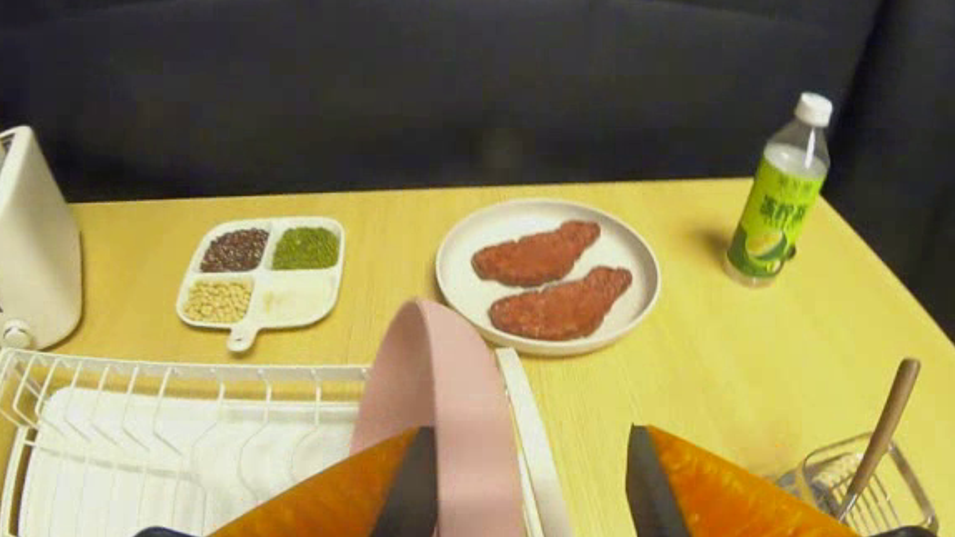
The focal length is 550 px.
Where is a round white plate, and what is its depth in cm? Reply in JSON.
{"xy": [483, 300], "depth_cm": 44.3}
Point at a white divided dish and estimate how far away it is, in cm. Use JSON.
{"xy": [263, 273], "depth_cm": 43.5}
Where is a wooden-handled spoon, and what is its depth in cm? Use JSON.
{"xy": [882, 426], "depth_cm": 24.6}
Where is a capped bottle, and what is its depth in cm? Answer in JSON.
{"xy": [779, 192], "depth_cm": 43.6}
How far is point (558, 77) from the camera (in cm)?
65.3
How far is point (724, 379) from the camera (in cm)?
39.6
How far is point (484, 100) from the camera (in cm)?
64.1
